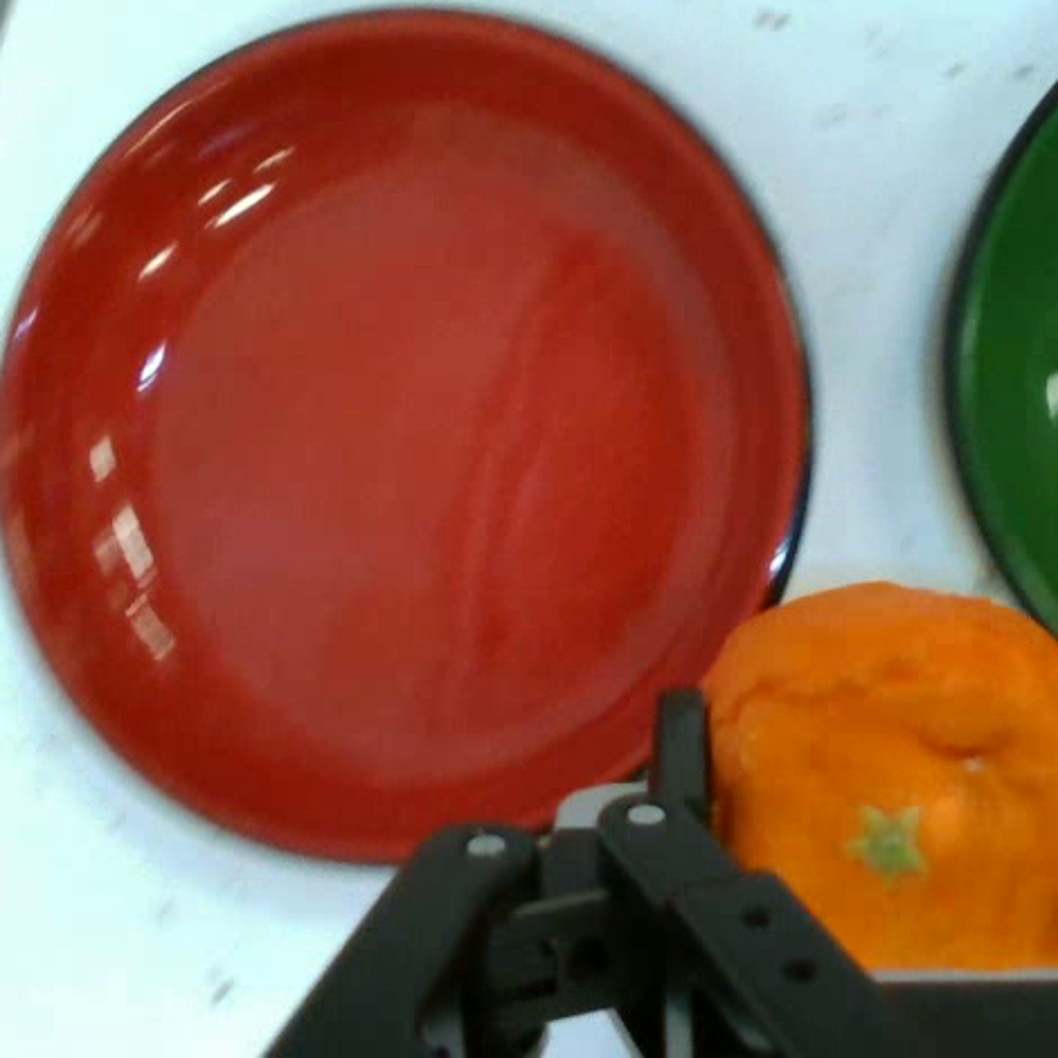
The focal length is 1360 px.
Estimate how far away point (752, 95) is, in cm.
39.5
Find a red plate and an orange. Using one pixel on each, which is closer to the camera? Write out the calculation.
Red plate: pixel (401, 417), depth ≈ 40.9 cm
Orange: pixel (903, 732), depth ≈ 15.7 cm
Depths: 15.7 < 40.9
Answer: orange
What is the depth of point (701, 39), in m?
0.401
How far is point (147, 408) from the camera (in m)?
0.423
